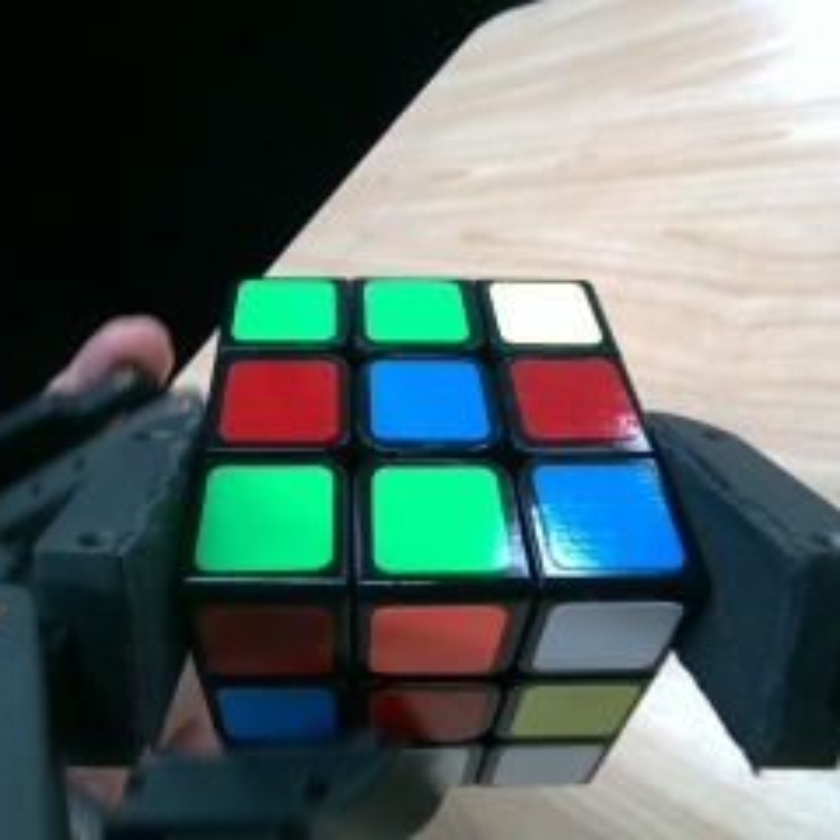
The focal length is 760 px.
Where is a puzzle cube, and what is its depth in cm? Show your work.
Pixel: (439, 582)
Endpoints: (195, 524), (685, 536)
Size in the image = √((685 - 195)² + (536 - 524)²) = 490 px
Real size ≈ 5.2 cm
Distance from the camera = focal length × real size / size in the image = 760 × 5.2 / 490 = 8.1 cm
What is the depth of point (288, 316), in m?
0.105
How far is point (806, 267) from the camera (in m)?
0.261
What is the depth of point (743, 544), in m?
0.073
